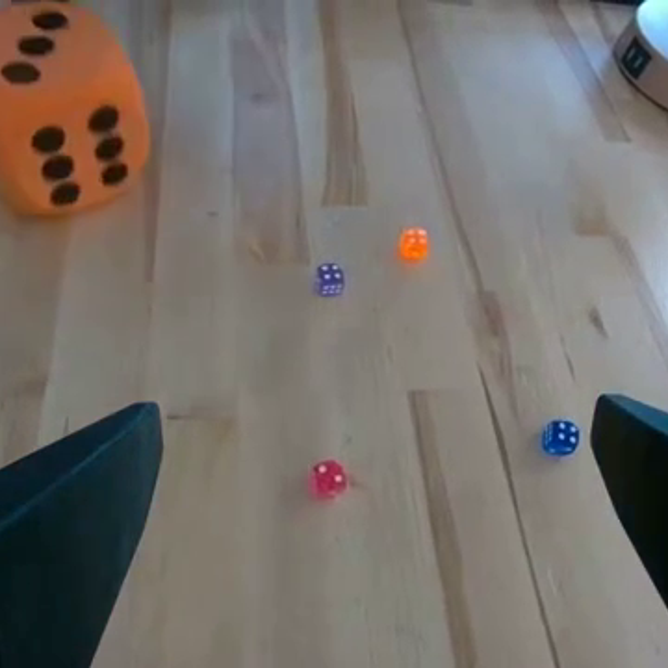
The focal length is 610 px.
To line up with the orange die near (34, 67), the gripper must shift left.
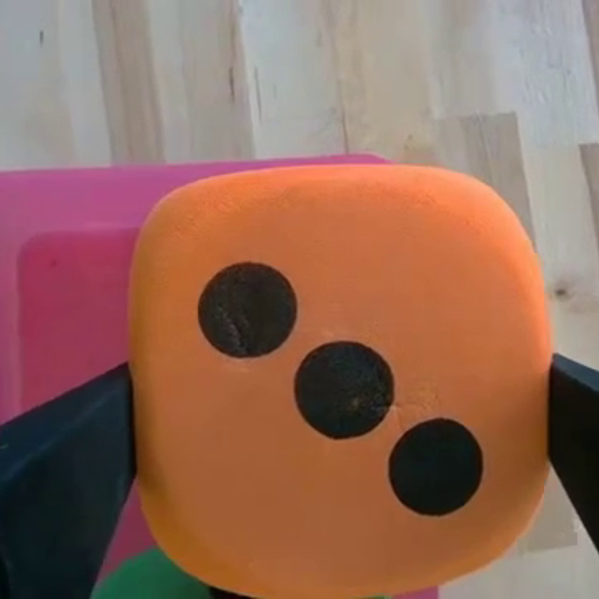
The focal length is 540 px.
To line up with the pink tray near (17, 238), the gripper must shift left.
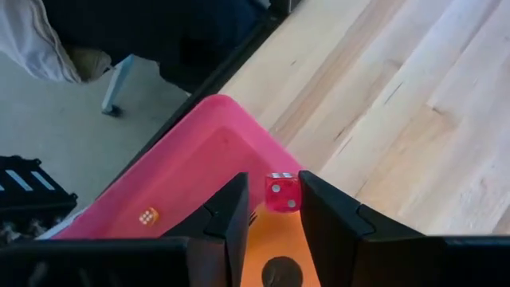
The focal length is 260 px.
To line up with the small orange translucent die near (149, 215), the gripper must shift left.
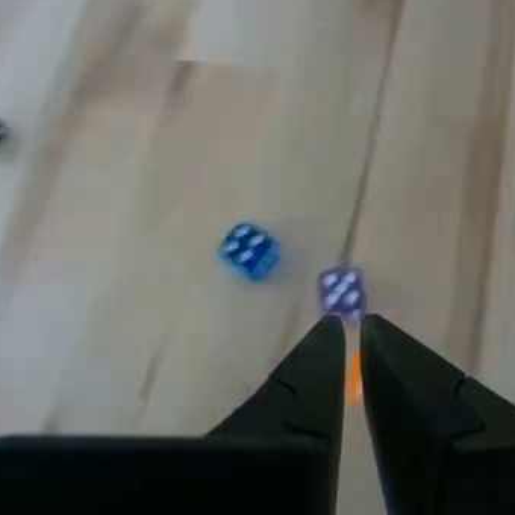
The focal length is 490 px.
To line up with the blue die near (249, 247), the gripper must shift left.
